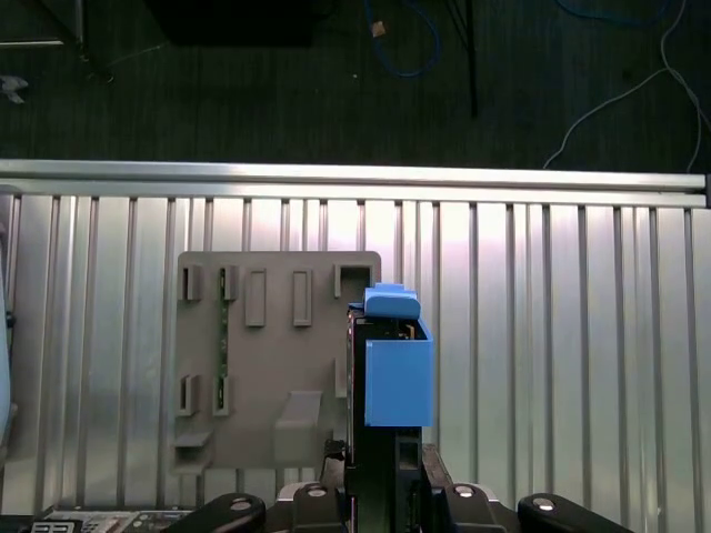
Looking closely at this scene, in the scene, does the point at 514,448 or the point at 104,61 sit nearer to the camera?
the point at 514,448

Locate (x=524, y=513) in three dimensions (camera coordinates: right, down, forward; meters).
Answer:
(0.039, 0.056, 0.101)

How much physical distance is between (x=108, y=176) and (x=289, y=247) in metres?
0.203

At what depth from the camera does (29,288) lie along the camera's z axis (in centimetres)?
44.0

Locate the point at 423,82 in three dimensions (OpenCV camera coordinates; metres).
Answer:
(0.201, -0.561, 1.298)

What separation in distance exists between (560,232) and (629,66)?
1.218 metres

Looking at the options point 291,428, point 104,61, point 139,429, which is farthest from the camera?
point 104,61

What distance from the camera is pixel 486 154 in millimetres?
1293

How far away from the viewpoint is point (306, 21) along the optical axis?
1.220m

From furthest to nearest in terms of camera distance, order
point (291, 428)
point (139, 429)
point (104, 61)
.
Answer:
point (104, 61)
point (139, 429)
point (291, 428)

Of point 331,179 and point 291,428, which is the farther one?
point 331,179

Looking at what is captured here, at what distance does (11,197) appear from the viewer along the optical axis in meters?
0.444

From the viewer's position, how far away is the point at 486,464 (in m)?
0.449

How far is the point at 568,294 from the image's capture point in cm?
46.3

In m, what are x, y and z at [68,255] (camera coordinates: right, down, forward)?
(-0.293, -0.016, 0.443)

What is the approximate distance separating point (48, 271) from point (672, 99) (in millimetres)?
1650

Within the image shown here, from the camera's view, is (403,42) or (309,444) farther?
(403,42)

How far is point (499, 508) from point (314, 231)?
1.224 ft

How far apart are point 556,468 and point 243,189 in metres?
0.434

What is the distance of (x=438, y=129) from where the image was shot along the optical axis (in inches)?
50.82

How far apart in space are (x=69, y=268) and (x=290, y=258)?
0.742ft

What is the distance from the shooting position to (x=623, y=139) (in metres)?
1.317

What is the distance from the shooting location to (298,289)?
0.436 m
